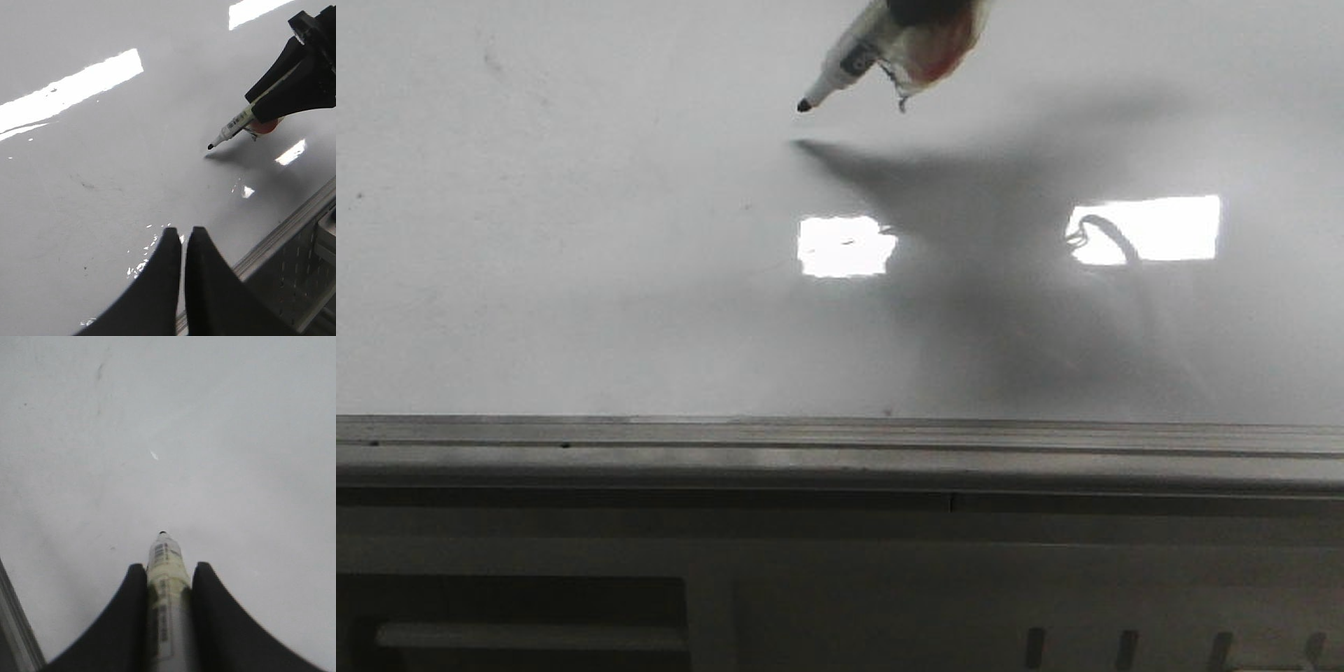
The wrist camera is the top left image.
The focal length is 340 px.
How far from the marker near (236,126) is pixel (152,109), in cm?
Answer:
Estimated: 8.8 centimeters.
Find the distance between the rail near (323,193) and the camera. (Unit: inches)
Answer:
16.2 inches.
